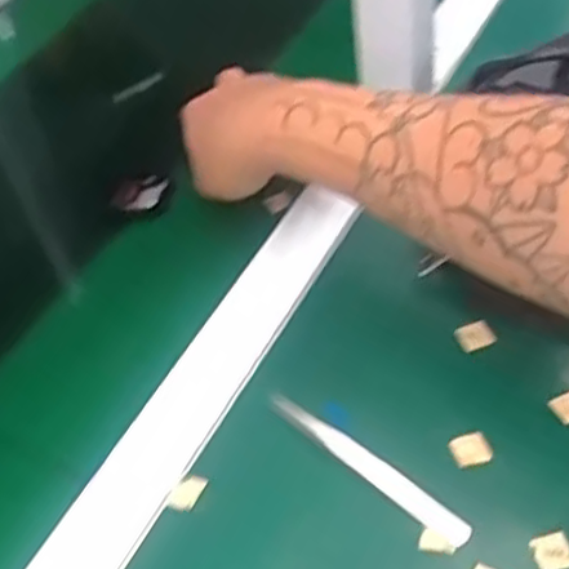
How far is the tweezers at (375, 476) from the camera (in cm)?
38.6
